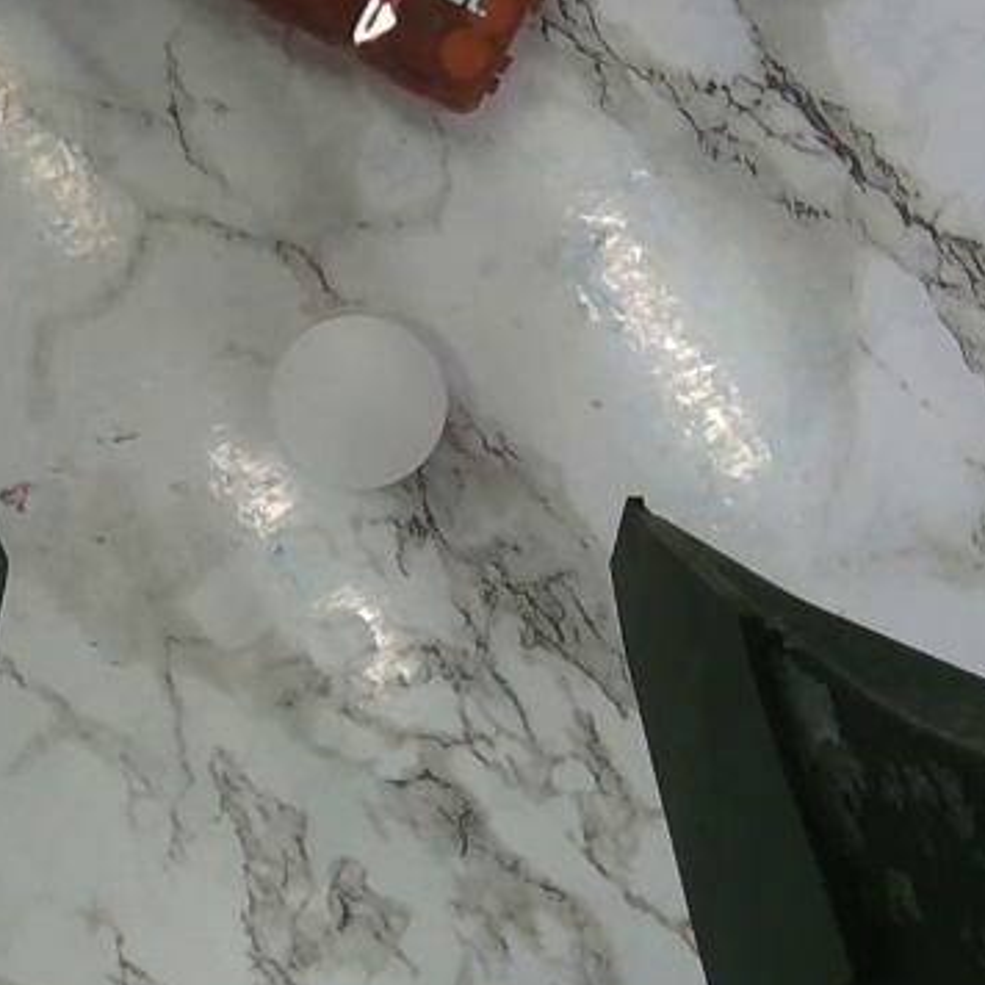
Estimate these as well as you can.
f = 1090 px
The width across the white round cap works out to 4 cm.
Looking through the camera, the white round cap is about 24 cm away.
